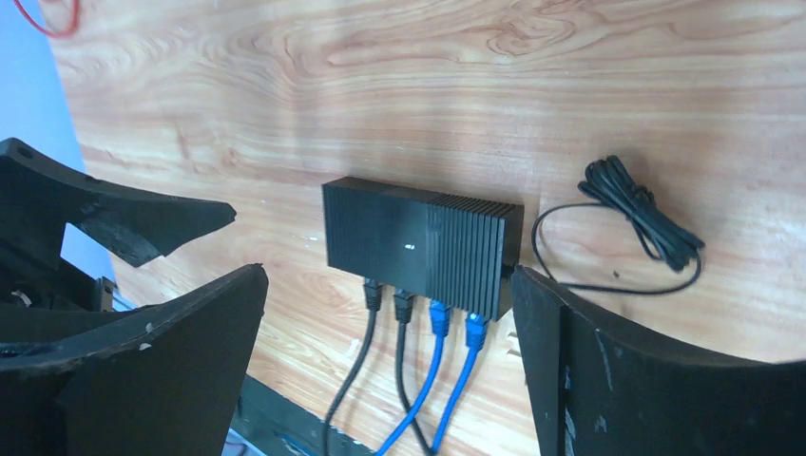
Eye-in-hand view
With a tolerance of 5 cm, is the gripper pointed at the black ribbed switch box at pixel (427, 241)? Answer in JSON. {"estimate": false}
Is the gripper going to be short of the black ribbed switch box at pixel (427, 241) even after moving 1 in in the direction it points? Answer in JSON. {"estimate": true}
